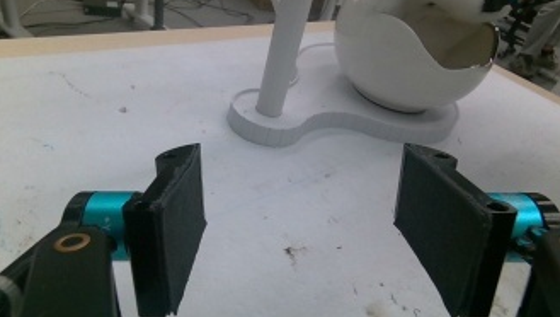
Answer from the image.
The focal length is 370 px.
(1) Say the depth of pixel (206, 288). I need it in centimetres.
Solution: ~17.0 cm.
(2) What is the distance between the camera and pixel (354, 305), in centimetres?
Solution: ~18.3 cm.
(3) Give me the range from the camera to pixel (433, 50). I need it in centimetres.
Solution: ~34.4 cm.
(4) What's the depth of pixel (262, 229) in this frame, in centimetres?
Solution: ~20.7 cm.
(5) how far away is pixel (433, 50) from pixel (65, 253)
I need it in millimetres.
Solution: ~351 mm.
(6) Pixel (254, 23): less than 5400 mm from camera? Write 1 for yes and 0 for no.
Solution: 1
